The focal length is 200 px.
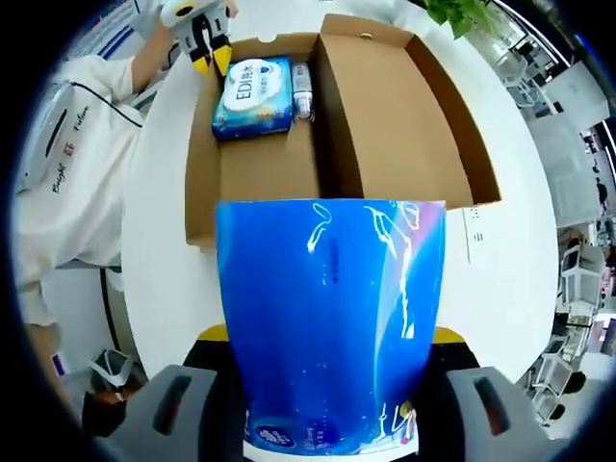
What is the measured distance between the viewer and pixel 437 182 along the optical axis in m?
0.183

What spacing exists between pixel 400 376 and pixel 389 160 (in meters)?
0.170

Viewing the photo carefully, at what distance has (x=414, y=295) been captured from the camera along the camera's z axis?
0.065 m

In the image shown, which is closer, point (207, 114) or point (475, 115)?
point (207, 114)

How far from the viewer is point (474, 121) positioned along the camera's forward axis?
0.167 metres

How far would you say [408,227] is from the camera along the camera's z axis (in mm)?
67

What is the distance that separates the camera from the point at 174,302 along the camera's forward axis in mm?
209

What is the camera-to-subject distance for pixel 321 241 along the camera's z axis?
6.3 centimetres

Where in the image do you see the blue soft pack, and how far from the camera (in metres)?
(329,322), 0.061 metres

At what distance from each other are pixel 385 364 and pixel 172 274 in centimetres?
27.3

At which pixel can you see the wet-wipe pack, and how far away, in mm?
(251, 96), 191 mm

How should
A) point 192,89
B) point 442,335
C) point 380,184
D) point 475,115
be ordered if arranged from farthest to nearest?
point 475,115 → point 192,89 → point 380,184 → point 442,335

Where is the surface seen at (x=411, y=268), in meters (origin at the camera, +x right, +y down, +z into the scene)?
(0.030, 0.011, 0.066)

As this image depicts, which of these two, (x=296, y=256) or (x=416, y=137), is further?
(x=416, y=137)

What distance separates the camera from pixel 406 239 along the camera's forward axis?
0.218 ft

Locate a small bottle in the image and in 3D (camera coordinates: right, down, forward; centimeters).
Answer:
(302,89), at (-3.1, -20.9, 23.4)

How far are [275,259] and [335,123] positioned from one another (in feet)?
0.635

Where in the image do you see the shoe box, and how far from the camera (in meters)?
[385,115], 0.181 meters

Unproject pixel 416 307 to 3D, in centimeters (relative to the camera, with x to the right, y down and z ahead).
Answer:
(3.3, 2.6, 6.5)

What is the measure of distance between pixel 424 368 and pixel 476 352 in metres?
0.364

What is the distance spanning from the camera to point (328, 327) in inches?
2.40
